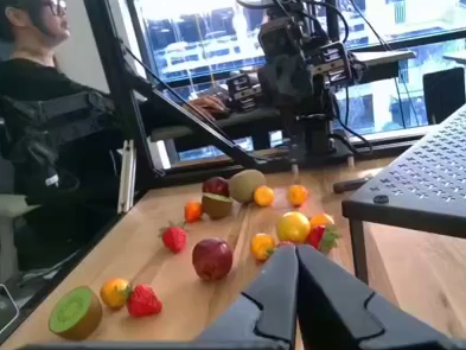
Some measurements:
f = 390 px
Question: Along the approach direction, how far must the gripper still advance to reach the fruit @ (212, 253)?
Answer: Something like 28.1 centimetres.

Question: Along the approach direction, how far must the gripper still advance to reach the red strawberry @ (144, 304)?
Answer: Something like 23.2 centimetres.

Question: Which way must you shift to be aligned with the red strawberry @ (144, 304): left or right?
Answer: It's left for the red strawberry @ (144, 304).

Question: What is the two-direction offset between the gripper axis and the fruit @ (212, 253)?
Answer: To line the gripper up with the fruit @ (212, 253) in its own frame, it should move 6.9 centimetres to the left and 15.6 centimetres down.

